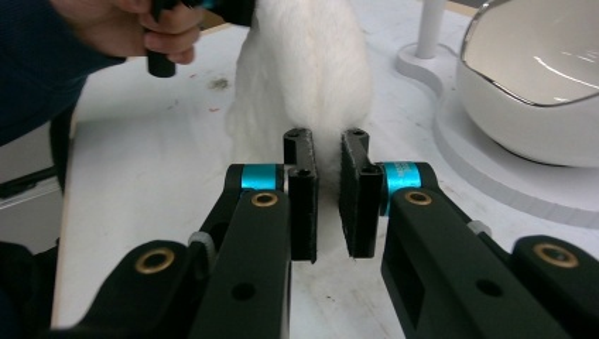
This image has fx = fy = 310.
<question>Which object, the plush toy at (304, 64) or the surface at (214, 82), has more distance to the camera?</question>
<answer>The surface at (214, 82).</answer>
